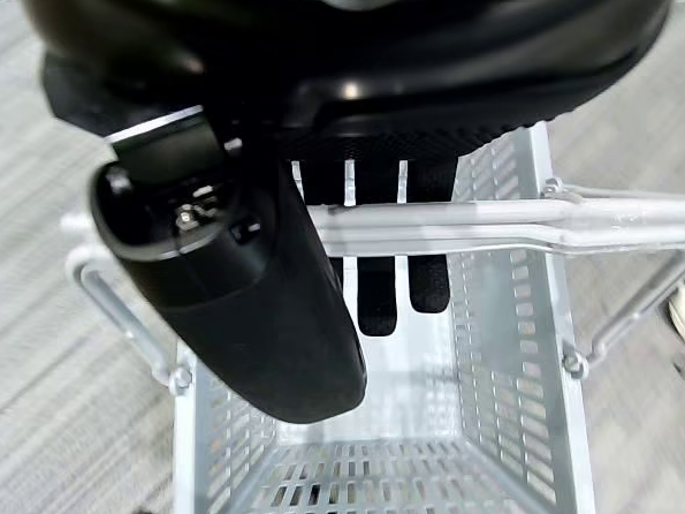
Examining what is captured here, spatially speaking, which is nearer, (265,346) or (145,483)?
(265,346)

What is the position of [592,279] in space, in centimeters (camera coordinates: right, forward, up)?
(46.4, 62.8, -4.2)

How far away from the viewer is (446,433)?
39.0cm

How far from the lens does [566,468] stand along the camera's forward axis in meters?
0.21

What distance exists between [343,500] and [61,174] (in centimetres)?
87.1

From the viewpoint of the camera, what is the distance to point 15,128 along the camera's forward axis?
0.83m

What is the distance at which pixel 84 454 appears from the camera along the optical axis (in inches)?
22.57

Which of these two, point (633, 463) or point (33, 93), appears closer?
point (633, 463)

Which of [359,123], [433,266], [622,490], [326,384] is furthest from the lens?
[622,490]

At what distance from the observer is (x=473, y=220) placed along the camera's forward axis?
0.09 metres

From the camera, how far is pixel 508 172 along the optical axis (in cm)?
26.8

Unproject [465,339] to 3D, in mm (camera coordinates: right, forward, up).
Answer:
(142, 389, -94)

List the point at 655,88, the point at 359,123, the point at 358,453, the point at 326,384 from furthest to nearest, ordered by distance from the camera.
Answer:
the point at 655,88
the point at 358,453
the point at 326,384
the point at 359,123

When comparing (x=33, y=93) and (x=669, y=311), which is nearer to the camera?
(x=669, y=311)

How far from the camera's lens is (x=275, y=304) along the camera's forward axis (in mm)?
64

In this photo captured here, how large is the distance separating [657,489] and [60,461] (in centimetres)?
97.5

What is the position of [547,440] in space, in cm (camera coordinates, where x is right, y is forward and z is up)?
(14.4, 23.4, -12.9)

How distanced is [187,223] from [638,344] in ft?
2.55

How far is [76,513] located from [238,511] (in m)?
0.50

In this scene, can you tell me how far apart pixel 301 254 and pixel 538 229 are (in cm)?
6.9

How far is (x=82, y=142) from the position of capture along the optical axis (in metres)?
0.80

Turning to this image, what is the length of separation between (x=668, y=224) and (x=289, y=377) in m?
0.11

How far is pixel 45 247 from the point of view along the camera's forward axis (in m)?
0.71
